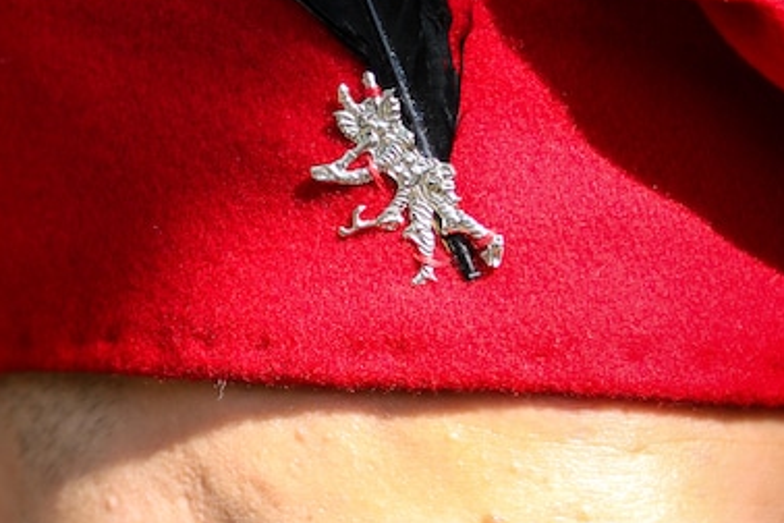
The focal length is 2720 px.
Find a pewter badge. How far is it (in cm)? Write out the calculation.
Pixel: (409, 185)
Endpoints: (339, 88), (478, 277)
Apparent size = √((478 - 339)² + (277 - 88)²) = 235 px
Real size ≈ 3.8 cm
Distance = focal length × real size / apparent size = 2720 × 3.8 / 235 = 44.0 cm
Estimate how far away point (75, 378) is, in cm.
47.2
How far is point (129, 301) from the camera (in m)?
0.458
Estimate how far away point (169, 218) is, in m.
0.455
